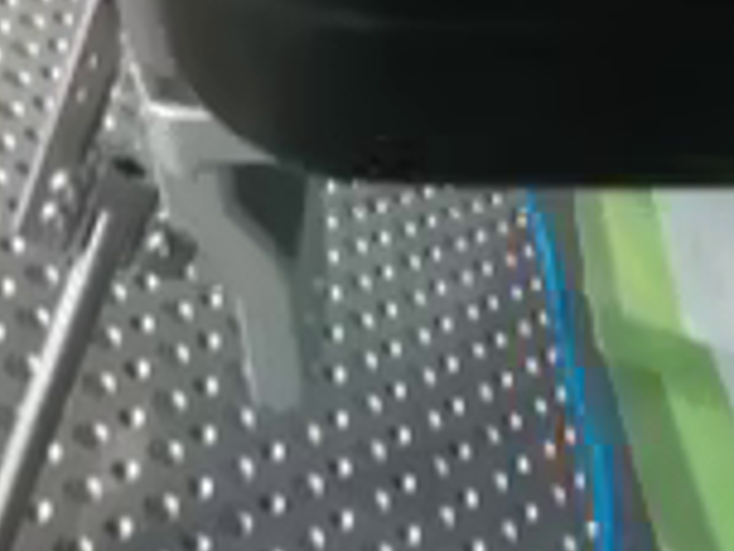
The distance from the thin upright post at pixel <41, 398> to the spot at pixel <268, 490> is 11 centimeters.
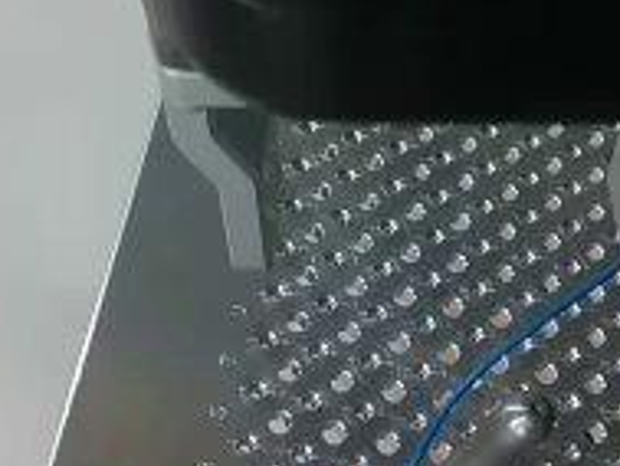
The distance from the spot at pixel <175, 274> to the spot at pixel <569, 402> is 16 centimeters.
